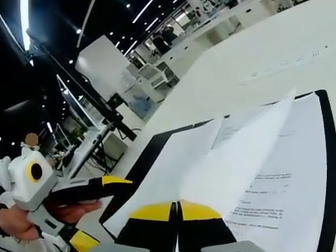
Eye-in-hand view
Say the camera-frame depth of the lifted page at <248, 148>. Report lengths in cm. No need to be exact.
roughly 23 cm
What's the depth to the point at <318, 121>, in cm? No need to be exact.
roughly 17 cm
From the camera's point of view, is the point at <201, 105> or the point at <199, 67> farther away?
the point at <199, 67>
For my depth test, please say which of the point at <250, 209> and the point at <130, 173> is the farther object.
the point at <130, 173>
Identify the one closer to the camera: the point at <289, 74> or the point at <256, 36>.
the point at <289, 74>
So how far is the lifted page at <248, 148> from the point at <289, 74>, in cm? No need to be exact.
roughly 19 cm
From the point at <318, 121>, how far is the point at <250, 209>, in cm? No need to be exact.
roughly 15 cm
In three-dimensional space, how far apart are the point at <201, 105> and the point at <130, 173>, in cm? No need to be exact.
roughly 28 cm
